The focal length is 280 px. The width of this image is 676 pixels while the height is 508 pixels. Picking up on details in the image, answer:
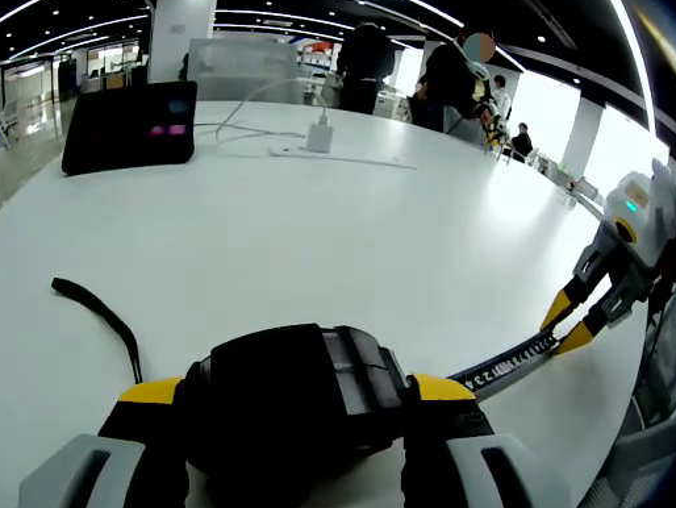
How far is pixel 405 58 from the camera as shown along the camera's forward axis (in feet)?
18.02

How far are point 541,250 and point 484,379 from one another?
370 mm

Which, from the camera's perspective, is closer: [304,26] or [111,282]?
[111,282]

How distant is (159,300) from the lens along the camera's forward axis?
168mm

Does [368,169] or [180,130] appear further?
[368,169]

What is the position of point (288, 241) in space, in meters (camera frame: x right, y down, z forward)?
(-0.047, -0.012, 0.262)

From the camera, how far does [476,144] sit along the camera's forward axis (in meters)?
1.35

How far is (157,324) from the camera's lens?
0.503 feet

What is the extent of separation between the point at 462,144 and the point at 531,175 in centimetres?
49.5

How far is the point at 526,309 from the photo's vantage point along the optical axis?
10.35 inches

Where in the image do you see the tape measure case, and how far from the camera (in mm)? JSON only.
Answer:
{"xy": [287, 446], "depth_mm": 62}

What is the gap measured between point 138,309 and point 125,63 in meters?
6.36

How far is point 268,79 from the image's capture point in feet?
3.07

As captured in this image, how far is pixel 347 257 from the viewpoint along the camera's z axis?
0.27m

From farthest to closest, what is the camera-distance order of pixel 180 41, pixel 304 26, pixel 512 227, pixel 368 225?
pixel 304 26 → pixel 180 41 → pixel 512 227 → pixel 368 225

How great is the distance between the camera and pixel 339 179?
1.343ft

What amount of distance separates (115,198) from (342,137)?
522mm

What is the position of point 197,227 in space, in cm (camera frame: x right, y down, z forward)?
(-13.6, -2.7, 24.6)
